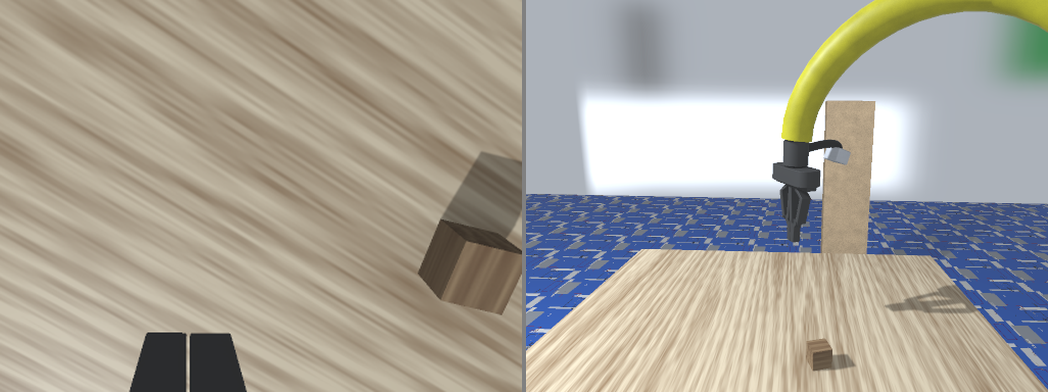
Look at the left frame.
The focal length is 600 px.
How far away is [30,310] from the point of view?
0.944 feet

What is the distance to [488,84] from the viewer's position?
27.9 cm

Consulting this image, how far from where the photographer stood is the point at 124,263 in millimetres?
286

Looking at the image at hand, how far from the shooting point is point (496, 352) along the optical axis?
0.32 m

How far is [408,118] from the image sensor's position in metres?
0.28

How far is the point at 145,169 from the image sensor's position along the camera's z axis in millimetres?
273

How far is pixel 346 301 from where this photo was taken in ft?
0.99
